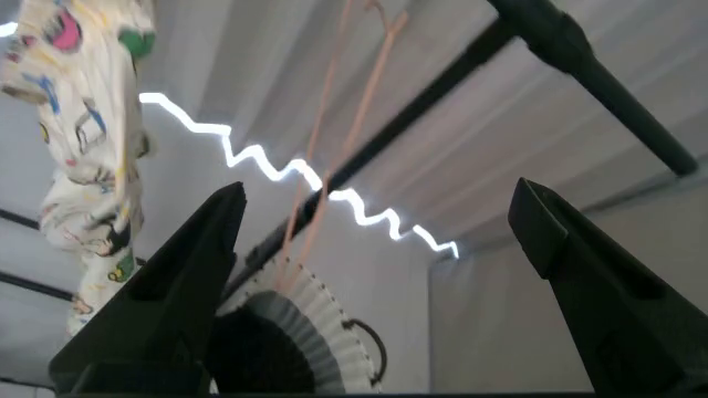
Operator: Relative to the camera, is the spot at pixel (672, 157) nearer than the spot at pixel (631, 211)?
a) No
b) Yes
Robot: b) Yes
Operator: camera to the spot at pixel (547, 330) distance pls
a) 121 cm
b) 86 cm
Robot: a) 121 cm
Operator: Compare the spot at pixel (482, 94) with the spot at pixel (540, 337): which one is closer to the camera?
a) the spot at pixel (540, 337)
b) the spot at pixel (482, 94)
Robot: b) the spot at pixel (482, 94)
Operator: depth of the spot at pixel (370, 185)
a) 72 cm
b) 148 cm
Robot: b) 148 cm
